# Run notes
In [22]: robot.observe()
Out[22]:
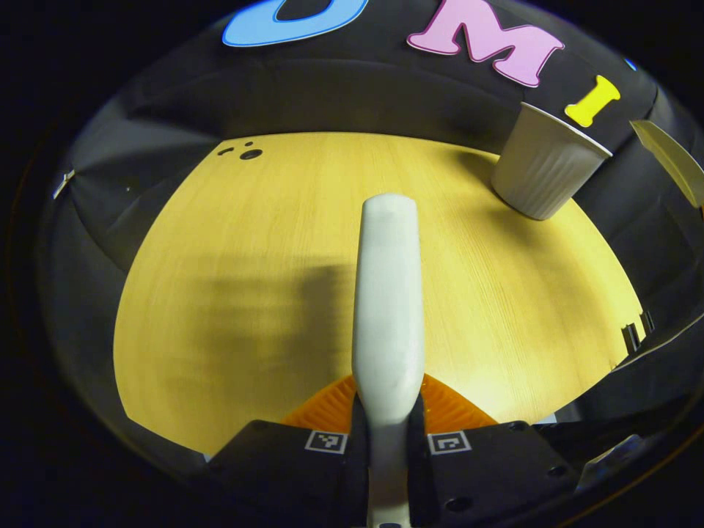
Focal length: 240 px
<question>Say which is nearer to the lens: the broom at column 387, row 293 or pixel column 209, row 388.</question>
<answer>broom at column 387, row 293</answer>
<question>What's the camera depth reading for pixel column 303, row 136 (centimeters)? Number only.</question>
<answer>52.9</answer>
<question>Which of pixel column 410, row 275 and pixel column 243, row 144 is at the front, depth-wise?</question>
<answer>pixel column 410, row 275</answer>
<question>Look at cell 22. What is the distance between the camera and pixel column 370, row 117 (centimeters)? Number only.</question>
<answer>49.9</answer>
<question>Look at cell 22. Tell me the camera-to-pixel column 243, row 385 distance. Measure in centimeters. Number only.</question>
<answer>19.2</answer>
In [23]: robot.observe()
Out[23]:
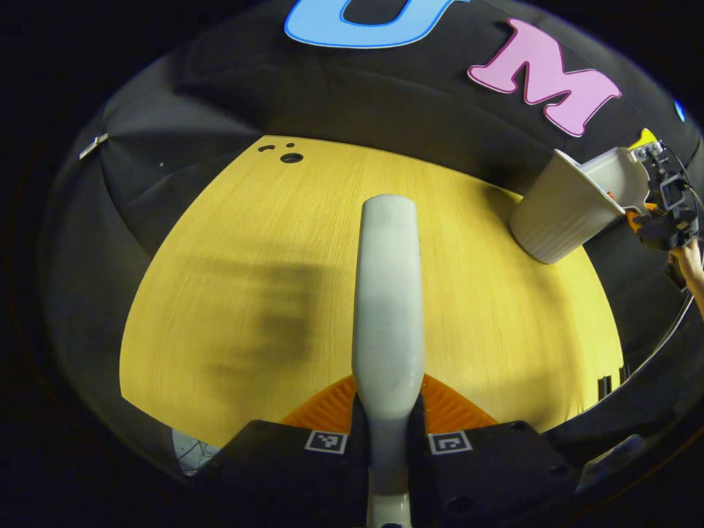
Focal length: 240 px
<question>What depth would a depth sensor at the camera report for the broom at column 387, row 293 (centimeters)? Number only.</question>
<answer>11.4</answer>
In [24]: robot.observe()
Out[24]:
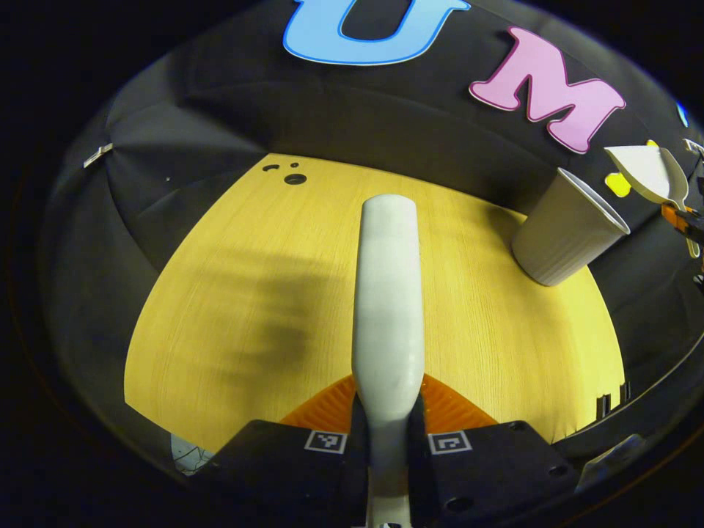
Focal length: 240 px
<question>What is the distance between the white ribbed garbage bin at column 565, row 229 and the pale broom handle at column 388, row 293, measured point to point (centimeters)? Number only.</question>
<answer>45.5</answer>
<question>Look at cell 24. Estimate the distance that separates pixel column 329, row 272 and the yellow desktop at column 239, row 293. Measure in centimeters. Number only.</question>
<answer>14.9</answer>
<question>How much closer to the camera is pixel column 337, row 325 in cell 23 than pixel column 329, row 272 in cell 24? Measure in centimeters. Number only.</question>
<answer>8.6</answer>
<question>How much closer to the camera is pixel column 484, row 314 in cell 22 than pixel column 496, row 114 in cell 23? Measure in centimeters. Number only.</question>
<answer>12.5</answer>
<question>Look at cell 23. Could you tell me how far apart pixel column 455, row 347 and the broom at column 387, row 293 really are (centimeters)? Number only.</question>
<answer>24.1</answer>
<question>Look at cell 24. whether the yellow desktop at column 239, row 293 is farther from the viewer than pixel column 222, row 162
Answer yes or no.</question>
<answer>No.</answer>
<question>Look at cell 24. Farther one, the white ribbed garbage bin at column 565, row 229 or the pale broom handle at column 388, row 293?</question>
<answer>white ribbed garbage bin</answer>
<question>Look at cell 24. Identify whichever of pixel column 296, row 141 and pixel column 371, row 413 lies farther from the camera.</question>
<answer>pixel column 296, row 141</answer>
